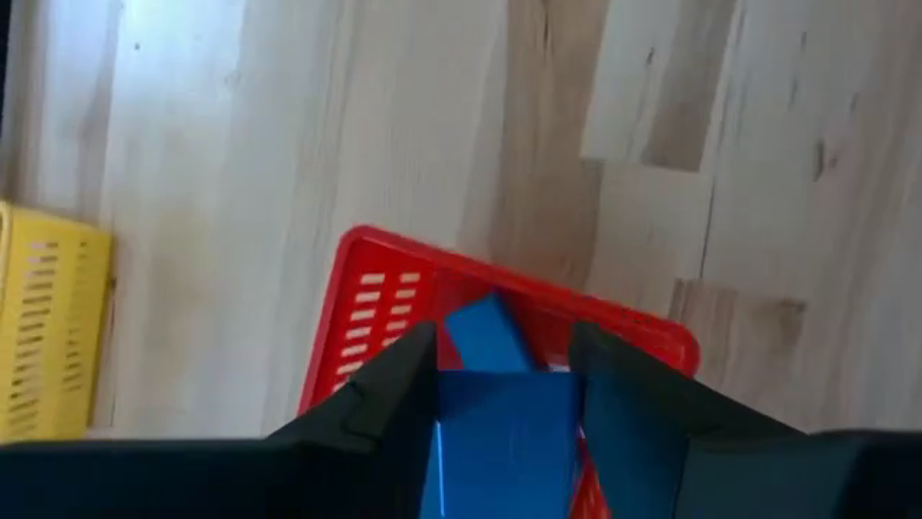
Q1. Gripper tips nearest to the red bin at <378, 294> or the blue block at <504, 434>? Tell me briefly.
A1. That would be the blue block.

